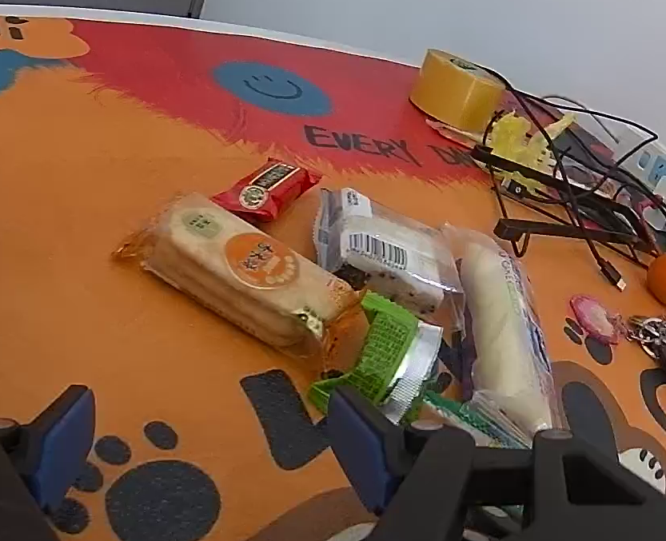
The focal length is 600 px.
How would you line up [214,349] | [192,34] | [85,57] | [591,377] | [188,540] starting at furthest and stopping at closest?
[192,34] > [85,57] > [591,377] > [214,349] > [188,540]

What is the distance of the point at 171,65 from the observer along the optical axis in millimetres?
403

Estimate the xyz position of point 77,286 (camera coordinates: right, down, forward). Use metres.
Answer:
(-0.098, 0.007, 0.215)

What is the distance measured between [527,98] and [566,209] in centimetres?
32.4

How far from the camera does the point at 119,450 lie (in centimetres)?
17.2

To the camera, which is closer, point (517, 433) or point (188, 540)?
point (188, 540)

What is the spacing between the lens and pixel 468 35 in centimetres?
99.0

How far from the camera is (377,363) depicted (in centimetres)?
21.4

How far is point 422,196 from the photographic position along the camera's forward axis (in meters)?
0.389

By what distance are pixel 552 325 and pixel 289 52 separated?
33.9 centimetres

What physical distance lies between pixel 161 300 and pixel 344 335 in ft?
0.240

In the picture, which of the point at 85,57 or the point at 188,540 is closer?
the point at 188,540

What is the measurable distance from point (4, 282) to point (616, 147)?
0.745m

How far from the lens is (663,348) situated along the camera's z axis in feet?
1.169

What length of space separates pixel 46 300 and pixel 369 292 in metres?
0.130

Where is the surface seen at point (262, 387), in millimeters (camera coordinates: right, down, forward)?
(-25, 43, 217)

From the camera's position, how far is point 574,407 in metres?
0.284

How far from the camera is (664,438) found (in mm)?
298

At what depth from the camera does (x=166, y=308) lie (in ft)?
0.743

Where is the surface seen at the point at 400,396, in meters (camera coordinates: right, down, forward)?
(0.025, 0.045, 0.212)

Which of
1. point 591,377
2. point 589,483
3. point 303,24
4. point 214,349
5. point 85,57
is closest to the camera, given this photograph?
point 589,483

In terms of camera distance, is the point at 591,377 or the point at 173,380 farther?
the point at 591,377
